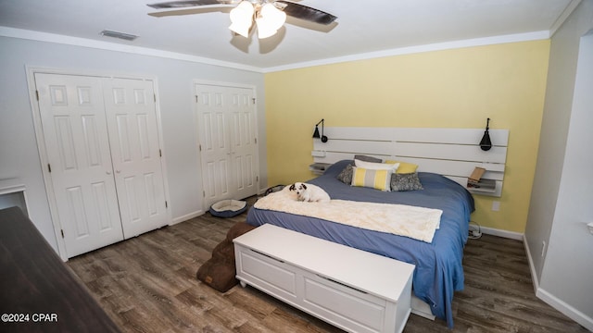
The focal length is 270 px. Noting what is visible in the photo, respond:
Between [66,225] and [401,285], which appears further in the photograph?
[66,225]

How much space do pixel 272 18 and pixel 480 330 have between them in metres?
2.62

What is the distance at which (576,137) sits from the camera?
1.97 meters

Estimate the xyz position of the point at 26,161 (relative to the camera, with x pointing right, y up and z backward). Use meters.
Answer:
(-2.66, 0.05, -2.63)

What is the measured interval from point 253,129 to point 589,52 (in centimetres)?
423

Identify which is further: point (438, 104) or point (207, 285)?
point (438, 104)

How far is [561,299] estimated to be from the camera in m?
2.11

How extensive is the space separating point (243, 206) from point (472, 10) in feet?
12.1

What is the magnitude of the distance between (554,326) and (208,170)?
418 cm

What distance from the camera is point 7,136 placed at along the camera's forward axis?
2.51m

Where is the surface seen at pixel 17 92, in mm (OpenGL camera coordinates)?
(-2652, 699, -2537)

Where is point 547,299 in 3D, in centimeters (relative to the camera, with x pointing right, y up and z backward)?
(205, -109, -219)

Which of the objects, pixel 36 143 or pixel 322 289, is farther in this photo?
pixel 36 143

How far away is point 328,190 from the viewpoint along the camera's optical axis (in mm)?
3268

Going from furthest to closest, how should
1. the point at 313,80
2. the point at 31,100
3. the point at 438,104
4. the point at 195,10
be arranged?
the point at 313,80 > the point at 438,104 > the point at 31,100 > the point at 195,10

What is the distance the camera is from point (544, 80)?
2889 mm

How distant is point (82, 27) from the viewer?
2.51m

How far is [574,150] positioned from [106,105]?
4460 millimetres

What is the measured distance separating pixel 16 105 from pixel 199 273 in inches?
93.0

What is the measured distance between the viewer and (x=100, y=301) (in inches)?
92.0

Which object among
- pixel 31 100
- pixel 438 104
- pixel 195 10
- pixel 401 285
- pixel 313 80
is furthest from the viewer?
pixel 313 80

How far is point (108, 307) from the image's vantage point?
2.25 meters

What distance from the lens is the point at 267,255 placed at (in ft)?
7.16
